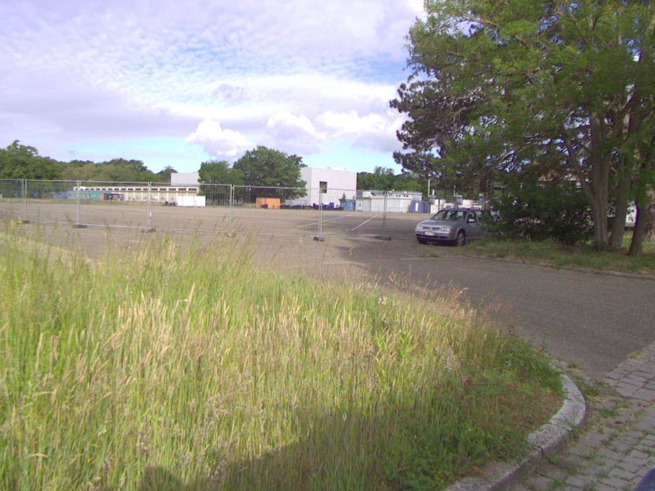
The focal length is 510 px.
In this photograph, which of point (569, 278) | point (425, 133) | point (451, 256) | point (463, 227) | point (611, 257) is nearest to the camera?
point (569, 278)

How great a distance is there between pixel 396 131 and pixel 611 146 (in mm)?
12285

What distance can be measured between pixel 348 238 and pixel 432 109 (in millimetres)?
7306

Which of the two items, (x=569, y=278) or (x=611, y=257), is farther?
(x=611, y=257)

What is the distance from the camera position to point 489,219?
19.2 m

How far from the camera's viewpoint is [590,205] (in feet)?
61.3

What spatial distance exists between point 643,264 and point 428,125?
38.3ft

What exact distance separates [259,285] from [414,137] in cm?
1964

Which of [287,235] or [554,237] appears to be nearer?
[554,237]

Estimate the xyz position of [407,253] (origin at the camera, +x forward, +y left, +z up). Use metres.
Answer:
(16.34, -2.46, -0.22)

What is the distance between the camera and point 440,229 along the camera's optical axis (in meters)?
19.7

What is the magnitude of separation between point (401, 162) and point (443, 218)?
519cm

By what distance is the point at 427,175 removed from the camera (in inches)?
956

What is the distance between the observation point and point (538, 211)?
16.9 m

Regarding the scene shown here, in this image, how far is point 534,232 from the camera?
19.1 metres

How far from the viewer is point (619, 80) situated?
13216mm

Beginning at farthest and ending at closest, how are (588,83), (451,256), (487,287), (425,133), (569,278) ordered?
(425,133) > (451,256) > (588,83) > (569,278) > (487,287)

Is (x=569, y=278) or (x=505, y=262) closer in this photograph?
(x=569, y=278)

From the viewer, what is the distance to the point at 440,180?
2480 cm

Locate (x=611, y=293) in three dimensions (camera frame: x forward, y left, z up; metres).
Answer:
(9.96, -5.07, -0.81)

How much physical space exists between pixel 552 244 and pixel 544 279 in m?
4.77

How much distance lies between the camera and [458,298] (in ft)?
28.5

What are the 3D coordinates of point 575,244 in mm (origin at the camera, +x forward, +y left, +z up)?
(16851, -7580, 55)
